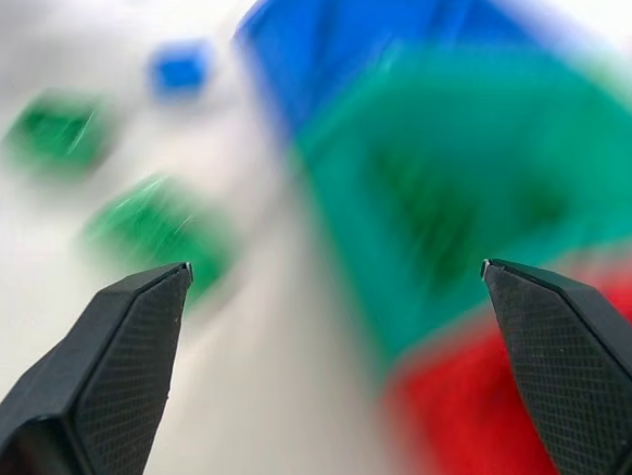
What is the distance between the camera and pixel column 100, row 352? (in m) ~0.061 meters
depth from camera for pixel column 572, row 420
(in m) ~0.068 meters
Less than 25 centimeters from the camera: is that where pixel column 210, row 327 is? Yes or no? Yes
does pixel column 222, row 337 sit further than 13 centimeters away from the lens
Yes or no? Yes
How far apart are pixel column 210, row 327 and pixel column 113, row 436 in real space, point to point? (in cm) ~12.1 centimeters
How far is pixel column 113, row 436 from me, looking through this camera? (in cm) ~6.3 centimeters
